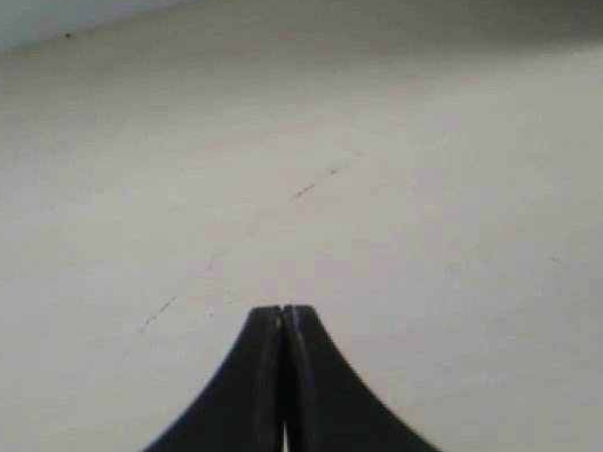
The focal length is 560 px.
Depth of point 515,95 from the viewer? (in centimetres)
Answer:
Approximately 39.4 cm.
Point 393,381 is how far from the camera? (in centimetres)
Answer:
Approximately 26.9 cm.
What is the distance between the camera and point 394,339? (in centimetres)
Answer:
Approximately 28.4 cm.
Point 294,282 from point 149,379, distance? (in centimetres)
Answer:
Approximately 9.3 cm.
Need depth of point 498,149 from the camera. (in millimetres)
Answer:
Approximately 361 mm.
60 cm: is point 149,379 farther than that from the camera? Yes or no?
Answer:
No.
